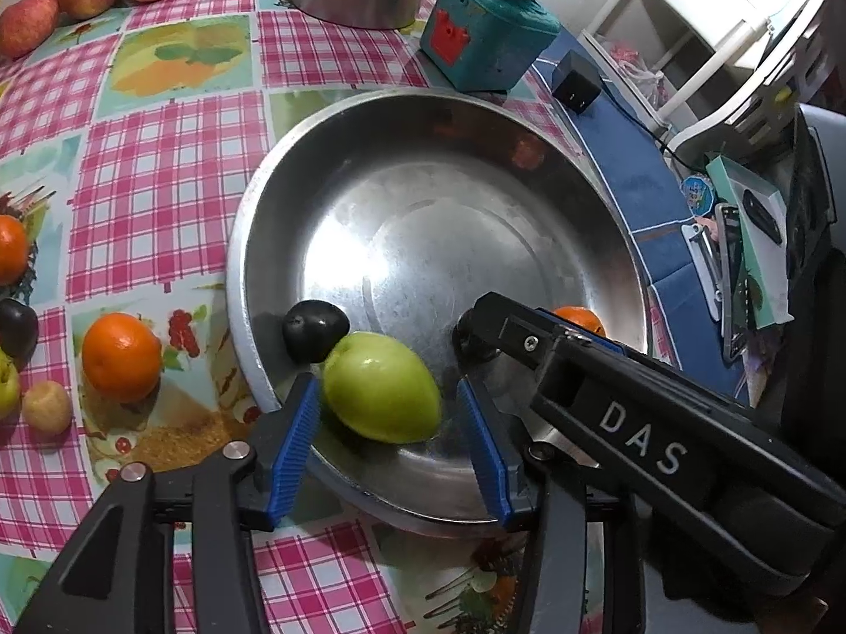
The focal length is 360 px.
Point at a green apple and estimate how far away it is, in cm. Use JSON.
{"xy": [380, 388], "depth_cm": 12.5}
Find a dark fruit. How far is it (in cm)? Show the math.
Pixel: (314, 324)
Endpoints: (289, 355), (332, 304)
Apparent size = √((332 − 289)² + (355 − 304)²) = 67 px
Actual size ≈ 2.8 cm
Depth = focal length × actual size / apparent size = 360 × 2.8 / 67 = 15.0 cm
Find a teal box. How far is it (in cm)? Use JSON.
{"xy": [484, 33], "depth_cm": 19.9}
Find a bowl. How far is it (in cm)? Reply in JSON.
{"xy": [400, 205], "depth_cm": 19.7}
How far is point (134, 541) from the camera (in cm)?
4.1
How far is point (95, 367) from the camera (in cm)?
10.3
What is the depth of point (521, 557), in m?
0.134
